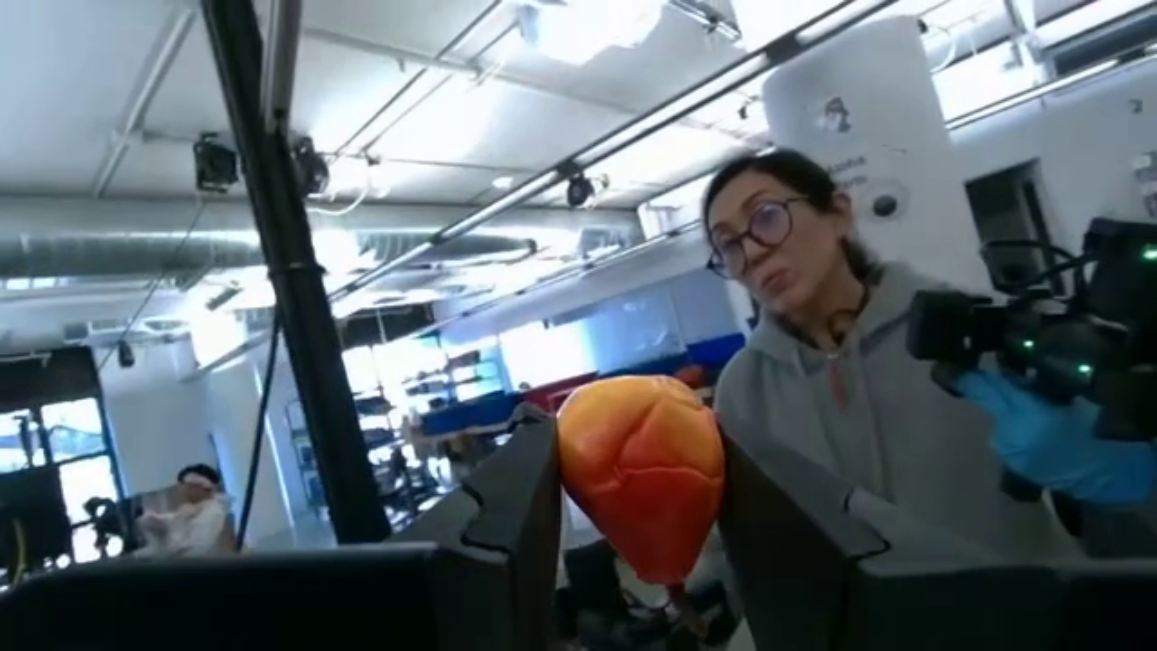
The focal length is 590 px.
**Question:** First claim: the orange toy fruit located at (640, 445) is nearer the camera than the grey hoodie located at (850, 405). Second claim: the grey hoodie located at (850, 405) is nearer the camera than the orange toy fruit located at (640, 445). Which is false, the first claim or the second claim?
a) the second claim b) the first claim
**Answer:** a) the second claim

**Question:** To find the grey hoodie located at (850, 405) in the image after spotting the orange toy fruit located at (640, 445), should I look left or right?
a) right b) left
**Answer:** a) right

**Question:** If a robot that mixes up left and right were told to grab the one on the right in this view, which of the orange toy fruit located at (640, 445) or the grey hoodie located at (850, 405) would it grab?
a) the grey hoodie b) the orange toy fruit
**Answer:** b) the orange toy fruit

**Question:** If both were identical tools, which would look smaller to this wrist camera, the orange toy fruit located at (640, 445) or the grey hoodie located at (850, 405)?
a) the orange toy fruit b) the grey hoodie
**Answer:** b) the grey hoodie

